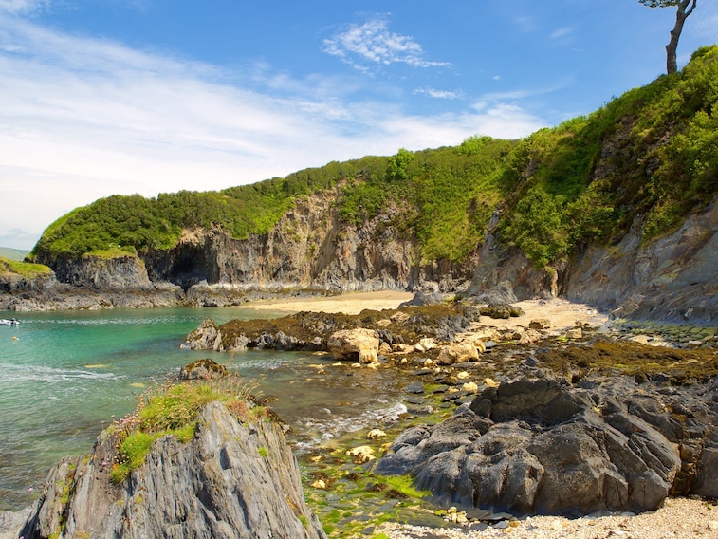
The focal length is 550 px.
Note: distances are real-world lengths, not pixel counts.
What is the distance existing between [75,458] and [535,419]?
7785 mm

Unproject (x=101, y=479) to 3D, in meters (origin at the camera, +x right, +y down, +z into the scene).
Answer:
(-3.00, 2.47, 6.80)

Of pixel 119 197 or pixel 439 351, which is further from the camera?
pixel 119 197

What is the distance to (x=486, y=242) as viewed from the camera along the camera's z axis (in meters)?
51.2

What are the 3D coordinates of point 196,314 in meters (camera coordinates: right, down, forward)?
(-15.48, 4.36, 54.90)

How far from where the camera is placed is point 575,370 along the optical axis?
1728cm

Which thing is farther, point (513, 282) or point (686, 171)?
point (513, 282)

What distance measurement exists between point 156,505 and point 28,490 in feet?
22.1

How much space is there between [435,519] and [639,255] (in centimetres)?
2707

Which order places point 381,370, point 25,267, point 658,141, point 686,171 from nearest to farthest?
point 381,370 < point 686,171 < point 658,141 < point 25,267

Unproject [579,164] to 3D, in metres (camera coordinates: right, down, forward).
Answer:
(19.49, -9.27, 47.03)

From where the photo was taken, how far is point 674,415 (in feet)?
34.0

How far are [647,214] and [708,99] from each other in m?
9.07

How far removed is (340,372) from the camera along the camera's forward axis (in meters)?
23.0

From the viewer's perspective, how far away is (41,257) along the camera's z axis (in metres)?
72.9

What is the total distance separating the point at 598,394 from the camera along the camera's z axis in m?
11.3

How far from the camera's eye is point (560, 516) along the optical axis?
845cm

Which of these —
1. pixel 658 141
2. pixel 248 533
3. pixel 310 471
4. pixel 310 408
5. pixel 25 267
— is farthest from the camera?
pixel 25 267

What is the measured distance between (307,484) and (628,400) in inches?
265

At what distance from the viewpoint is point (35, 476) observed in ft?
40.1

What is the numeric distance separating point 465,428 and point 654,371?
24.1ft

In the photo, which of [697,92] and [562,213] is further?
[562,213]

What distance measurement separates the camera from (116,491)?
21.9 ft
